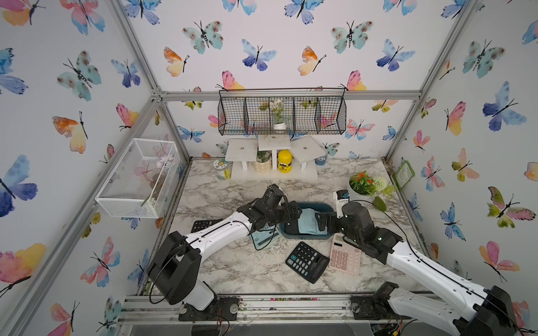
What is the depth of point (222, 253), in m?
0.888
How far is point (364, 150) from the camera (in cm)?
121.5
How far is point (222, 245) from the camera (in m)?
0.524
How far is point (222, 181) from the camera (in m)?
1.128
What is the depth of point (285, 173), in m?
1.140
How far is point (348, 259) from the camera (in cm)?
85.0
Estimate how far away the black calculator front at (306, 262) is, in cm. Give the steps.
Physical size ~ 11.6 cm
Endpoints: (299, 274), (314, 249)
Apparent size = sqrt((314 - 299)**2 + (274 - 249)**2) = 29 px
Focal length ~ 210 px
Distance = focal length * physical size / apparent size = 210 * 11.6 / 29 = 84.0 cm
